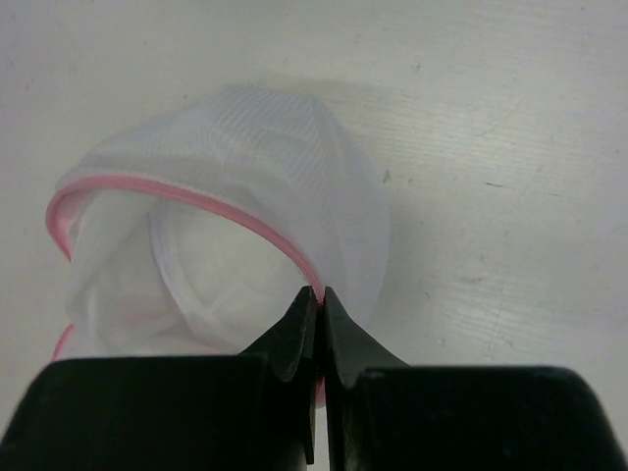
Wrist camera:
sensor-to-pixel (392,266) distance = 0.242 metres
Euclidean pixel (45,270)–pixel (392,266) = 0.254 metres
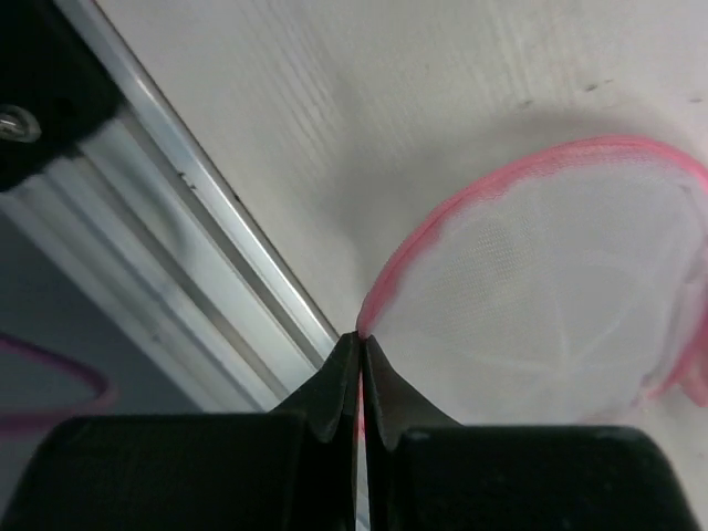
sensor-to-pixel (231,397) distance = 0.230 metres
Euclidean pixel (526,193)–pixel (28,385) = 0.272 metres
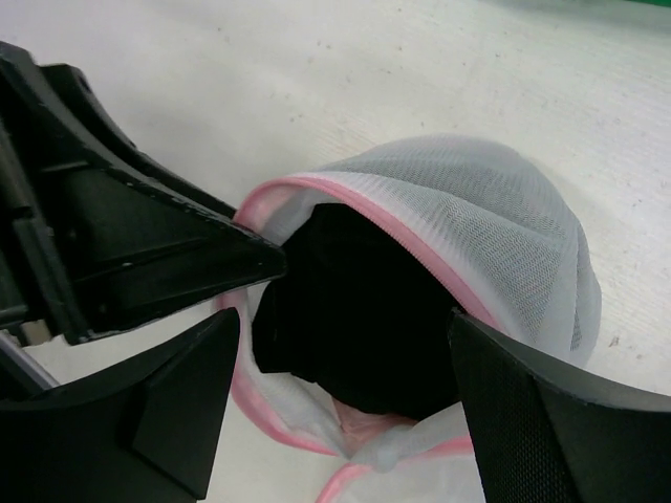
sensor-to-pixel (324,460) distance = 0.282 metres
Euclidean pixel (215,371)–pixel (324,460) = 0.193 metres
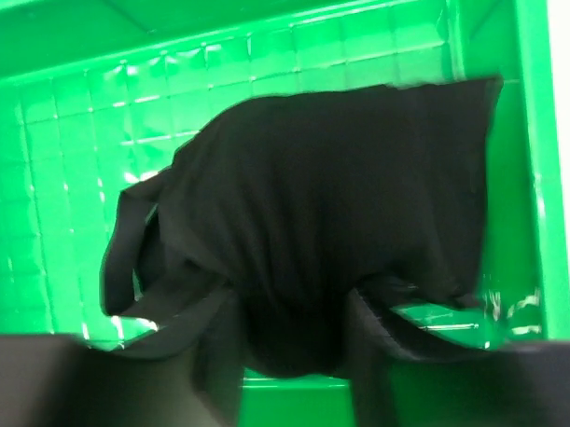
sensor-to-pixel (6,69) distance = 0.241 metres
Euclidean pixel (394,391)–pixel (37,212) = 0.272 metres
